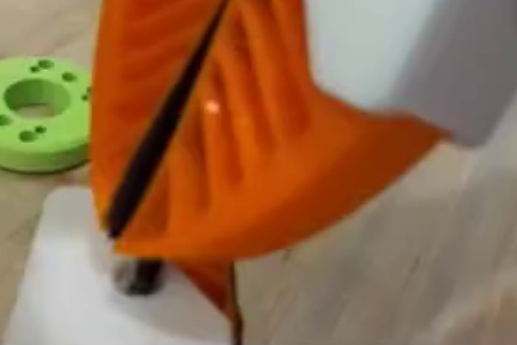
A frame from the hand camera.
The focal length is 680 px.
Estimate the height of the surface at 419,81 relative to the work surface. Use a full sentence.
Relative to the work surface, the height of the surface at 419,81 is 234 mm.
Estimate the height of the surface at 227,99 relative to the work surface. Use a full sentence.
The surface at 227,99 is 214 mm above the work surface.
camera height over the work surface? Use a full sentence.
The camera is 276 mm above the work surface.
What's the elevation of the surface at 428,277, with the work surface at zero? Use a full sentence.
Measured up from the work surface, the surface at 428,277 is at 0 mm.
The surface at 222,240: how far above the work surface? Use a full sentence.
Relative to the work surface, the height of the surface at 222,240 is 201 mm.
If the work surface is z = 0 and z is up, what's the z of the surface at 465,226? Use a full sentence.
Measured up from the work surface, the surface at 465,226 is at 0 mm.
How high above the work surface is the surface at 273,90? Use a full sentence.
Measured up from the work surface, the surface at 273,90 is at 221 mm.
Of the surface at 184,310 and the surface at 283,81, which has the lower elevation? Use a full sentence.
The one that's lower is the surface at 184,310.
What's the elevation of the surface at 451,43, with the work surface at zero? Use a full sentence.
The surface at 451,43 is 238 mm above the work surface.
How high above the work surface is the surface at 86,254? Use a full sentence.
The surface at 86,254 is 176 mm above the work surface.
